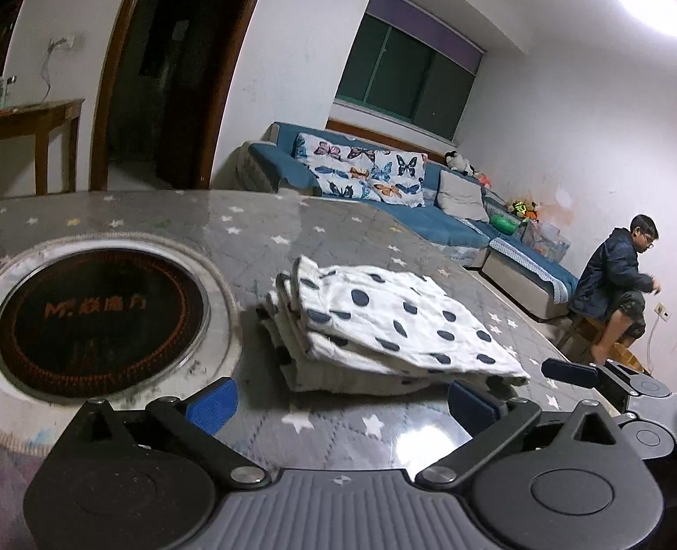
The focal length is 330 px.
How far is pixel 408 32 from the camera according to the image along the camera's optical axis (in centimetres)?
261.0

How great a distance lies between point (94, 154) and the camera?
158.3 cm

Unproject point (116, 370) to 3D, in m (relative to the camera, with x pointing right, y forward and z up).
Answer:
(-0.184, 0.217, -0.074)

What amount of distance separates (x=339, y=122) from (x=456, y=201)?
125.1 cm

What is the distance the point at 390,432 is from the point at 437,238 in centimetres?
207.7

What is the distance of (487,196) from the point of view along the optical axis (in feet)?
9.993

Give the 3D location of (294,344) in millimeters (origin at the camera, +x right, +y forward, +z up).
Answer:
(-35, 258, -56)

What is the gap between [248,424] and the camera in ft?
0.715

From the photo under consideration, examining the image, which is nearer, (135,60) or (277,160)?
(277,160)

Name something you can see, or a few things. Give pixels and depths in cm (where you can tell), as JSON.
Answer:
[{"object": "round dark cooktop", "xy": [99, 317], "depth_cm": 25.6}, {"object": "grey star-patterned table", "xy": [262, 237], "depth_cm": 49.2}, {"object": "blue sofa", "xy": [385, 203]}, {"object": "person", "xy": [619, 282], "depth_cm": 149.0}]

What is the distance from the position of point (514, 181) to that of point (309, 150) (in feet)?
7.247

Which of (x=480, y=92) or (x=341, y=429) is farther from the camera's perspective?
(x=480, y=92)

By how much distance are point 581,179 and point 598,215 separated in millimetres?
375

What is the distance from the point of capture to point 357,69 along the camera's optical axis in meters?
2.742

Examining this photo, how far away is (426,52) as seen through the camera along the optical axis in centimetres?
285.4

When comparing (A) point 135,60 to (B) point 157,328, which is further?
(A) point 135,60

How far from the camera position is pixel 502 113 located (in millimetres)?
2996

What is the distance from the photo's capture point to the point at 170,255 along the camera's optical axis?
0.381 meters
